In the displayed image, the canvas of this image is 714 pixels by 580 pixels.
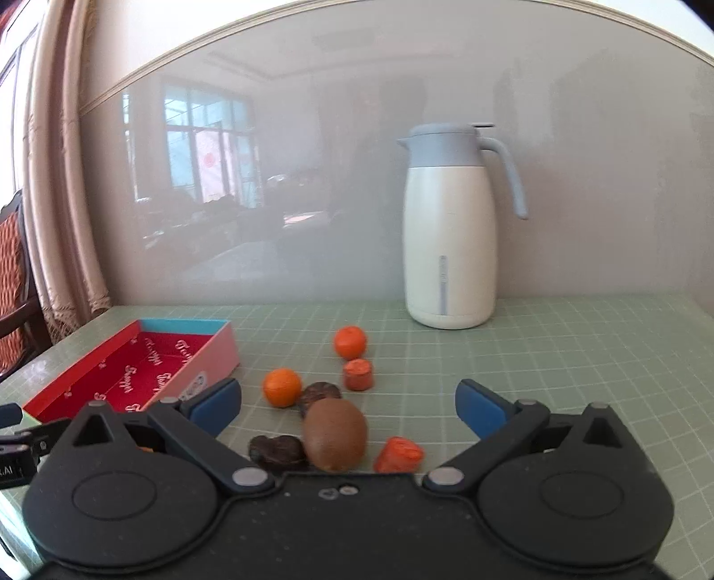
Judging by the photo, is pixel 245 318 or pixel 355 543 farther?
pixel 245 318

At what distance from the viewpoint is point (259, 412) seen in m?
0.311

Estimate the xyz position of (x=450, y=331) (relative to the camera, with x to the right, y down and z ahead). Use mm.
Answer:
(133, 38, 426)

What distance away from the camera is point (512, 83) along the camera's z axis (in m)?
0.389

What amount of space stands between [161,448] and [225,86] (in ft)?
2.066

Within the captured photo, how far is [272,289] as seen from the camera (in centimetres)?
61.0

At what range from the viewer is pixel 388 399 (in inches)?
12.43

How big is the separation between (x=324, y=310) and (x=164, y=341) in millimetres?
252

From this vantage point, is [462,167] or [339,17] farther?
[339,17]

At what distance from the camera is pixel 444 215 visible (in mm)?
380

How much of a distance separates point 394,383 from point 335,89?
45.1 centimetres

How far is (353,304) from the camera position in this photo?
54.7cm

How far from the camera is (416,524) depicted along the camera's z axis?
0.045 metres

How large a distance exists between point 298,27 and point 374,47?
145 mm

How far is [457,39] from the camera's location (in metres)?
0.381

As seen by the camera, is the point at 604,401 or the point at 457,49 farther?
the point at 457,49

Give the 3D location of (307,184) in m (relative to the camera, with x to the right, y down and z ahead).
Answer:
(-0.070, -0.197, 0.528)

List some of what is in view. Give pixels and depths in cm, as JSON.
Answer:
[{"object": "orange chunk", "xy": [398, 455], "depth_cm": 21.9}, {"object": "white jug", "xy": [451, 241], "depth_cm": 38.5}, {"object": "bench", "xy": [580, 357], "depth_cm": 31.9}, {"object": "small orange", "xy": [282, 387], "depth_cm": 30.5}, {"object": "dark wrinkled fruit", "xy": [278, 449], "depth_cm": 22.4}, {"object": "kiwi", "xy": [335, 433], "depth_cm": 22.5}]
